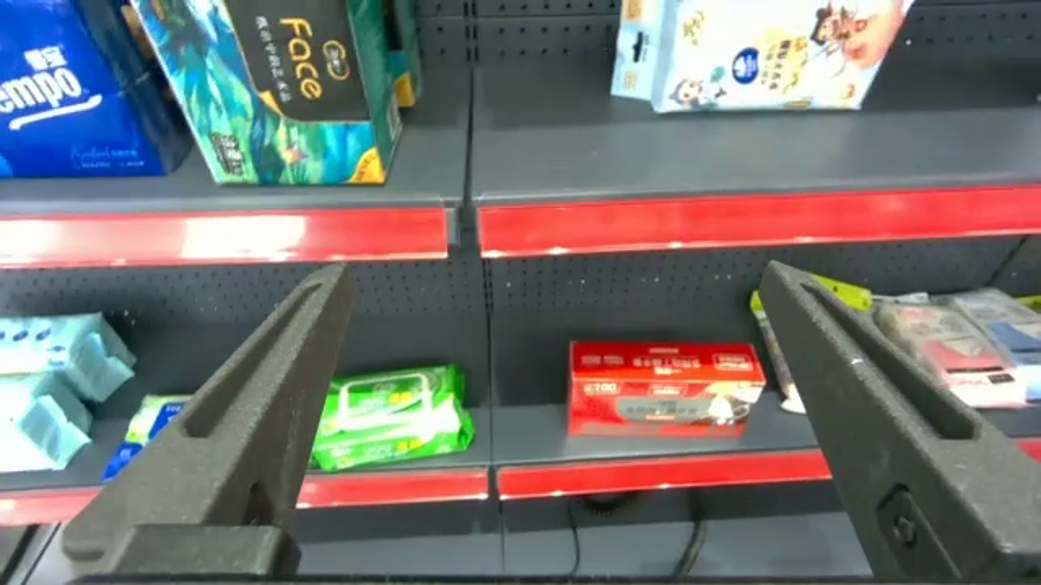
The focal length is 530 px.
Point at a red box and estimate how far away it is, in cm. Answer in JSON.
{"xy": [666, 387], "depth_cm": 65.9}
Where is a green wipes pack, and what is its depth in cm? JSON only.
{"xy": [399, 418], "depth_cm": 68.4}
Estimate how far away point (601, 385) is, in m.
0.660
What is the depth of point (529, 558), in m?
0.982
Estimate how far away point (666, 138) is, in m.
0.488
